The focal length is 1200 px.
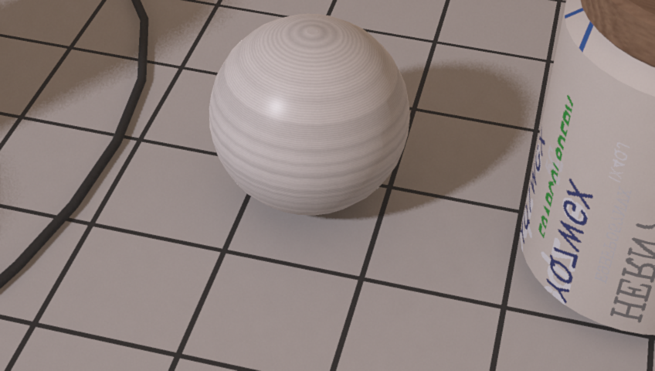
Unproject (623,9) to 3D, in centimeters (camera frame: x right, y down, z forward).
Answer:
(7.7, -4.6, 31.4)

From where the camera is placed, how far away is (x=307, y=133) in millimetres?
369

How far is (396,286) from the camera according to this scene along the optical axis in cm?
39.0

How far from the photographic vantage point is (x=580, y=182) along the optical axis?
35.0 cm

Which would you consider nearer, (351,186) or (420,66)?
(351,186)

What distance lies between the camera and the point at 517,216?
41.8cm

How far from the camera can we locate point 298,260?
0.398 metres

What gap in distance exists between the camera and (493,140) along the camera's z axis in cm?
44.9

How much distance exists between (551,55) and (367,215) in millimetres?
126

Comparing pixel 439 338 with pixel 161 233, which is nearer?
pixel 439 338

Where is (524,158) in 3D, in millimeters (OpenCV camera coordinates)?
(72, -10, 441)

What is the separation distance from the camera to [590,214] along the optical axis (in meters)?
0.352

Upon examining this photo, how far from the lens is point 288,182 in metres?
0.378

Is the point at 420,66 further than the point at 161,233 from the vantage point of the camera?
Yes

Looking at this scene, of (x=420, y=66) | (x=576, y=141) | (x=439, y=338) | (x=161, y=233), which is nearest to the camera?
(x=576, y=141)

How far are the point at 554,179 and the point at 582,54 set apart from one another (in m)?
0.046

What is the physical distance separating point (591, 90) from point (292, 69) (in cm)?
9.3

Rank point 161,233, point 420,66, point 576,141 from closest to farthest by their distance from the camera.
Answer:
point 576,141 → point 161,233 → point 420,66

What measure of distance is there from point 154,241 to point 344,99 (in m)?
0.084

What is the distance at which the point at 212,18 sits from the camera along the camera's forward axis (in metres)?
0.501

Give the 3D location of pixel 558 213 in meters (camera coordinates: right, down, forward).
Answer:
(0.070, 0.009, 0.365)

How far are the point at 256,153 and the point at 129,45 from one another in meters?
0.132

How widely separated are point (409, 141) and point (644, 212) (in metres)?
0.123
